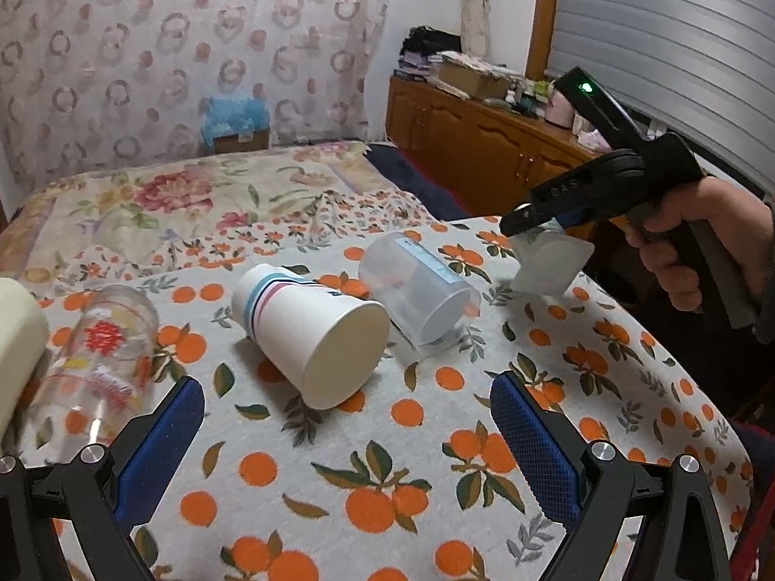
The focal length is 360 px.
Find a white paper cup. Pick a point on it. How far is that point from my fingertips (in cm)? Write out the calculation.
Where the fingertips would meet: at (347, 369), depth: about 13.1 cm
White paper cup: at (324, 339), depth: about 17.3 cm
Forward = object depth - fingertip depth = 17.3 - 13.1 = 4.2 cm
Right of the fingertips: about -1.1 cm
Down from the fingertips: about -0.4 cm
Straight-line distance = sqrt(forward^2 + right^2 + down^2) = sqrt(4.2^2 + (-1.1)^2 + (-0.4)^2) = 4.4 cm
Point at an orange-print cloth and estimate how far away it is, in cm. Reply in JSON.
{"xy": [388, 512], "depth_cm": 15.8}
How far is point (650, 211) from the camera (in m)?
0.178
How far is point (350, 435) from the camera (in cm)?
19.6
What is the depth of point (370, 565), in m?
0.134
